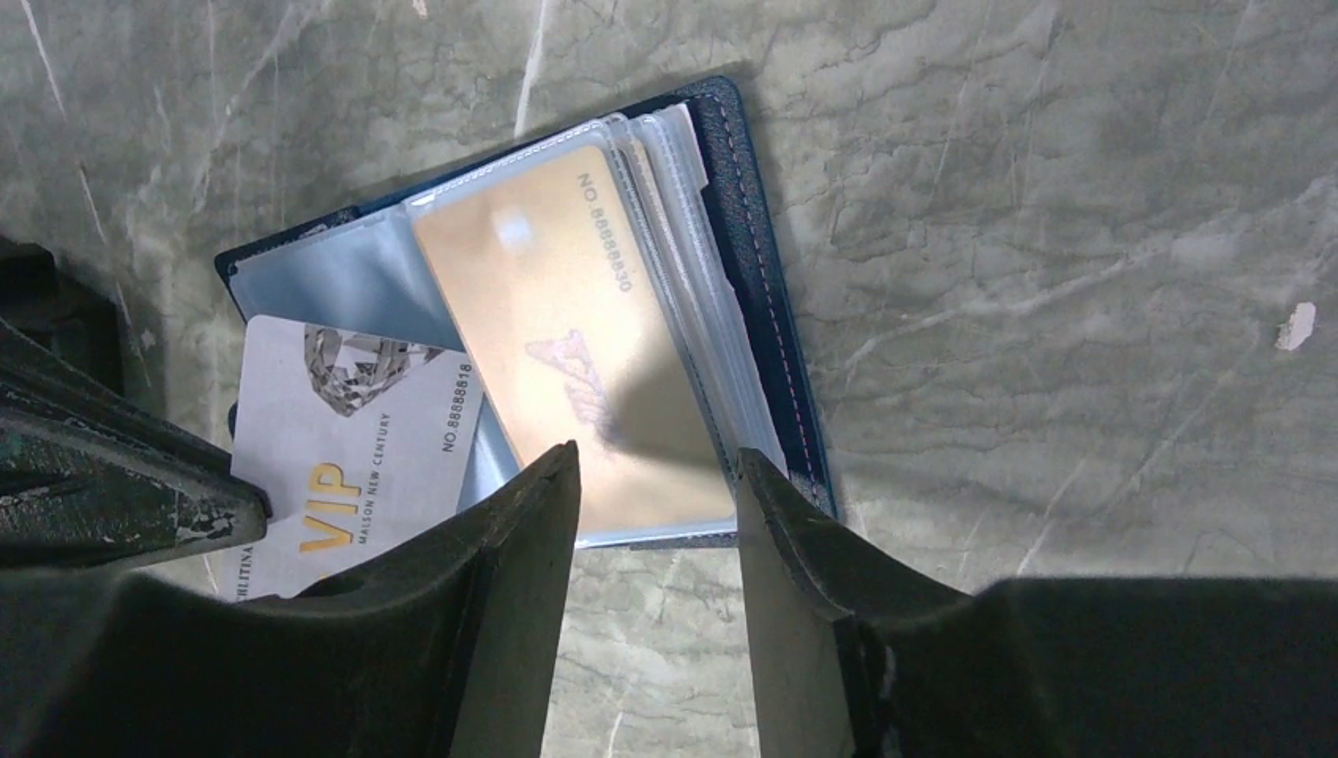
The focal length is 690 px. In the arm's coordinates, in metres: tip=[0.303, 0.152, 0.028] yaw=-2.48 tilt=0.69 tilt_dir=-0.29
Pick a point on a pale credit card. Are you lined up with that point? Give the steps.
Pale credit card: pixel (355, 401)
Where the gripper would land if lowered straight down: (667, 451)
Gap right in the picture ≈ -0.084 m
Gap up in the picture ≈ 0.002 m
Picture right, in the arm's axes = (cos(yaw), sin(yaw)) = (cos(-2.48), sin(-2.48)) = (-0.789, -0.614)
Picture up, in the arm's axes = (-sin(yaw), cos(yaw)) = (0.614, -0.789)
Move = gap right * picture right + gap up * picture up = -0.084 * (-0.789, -0.614) + 0.002 * (0.614, -0.789) = (0.068, 0.050) m
Goal = tip + move = (0.303, 0.152) + (0.068, 0.050) = (0.371, 0.202) m
Length of the move = sqrt(0.068^2 + 0.050^2) = 0.084 m
Lined up (within 0.02 m)? 0.084 >= 0.02, so no
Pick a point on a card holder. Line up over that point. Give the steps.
Card holder: pixel (327, 264)
Where the gripper would land if lowered straight down: (667, 451)
Gap right in the picture ≈ -0.096 m
Gap up in the picture ≈ 0.037 m
Picture right, in the arm's axes = (cos(yaw), sin(yaw)) = (cos(-2.48), sin(-2.48)) = (-0.789, -0.614)
Picture up, in the arm's axes = (-sin(yaw), cos(yaw)) = (0.614, -0.789)
Move = gap right * picture right + gap up * picture up = -0.096 * (-0.789, -0.614) + 0.037 * (0.614, -0.789) = (0.098, 0.030) m
Goal = tip + move = (0.303, 0.152) + (0.098, 0.030) = (0.401, 0.182) m
Length of the move = sqrt(0.098^2 + 0.030^2) = 0.102 m
Lined up before moving (within 0.02 m)? 0.102 >= 0.02, so no
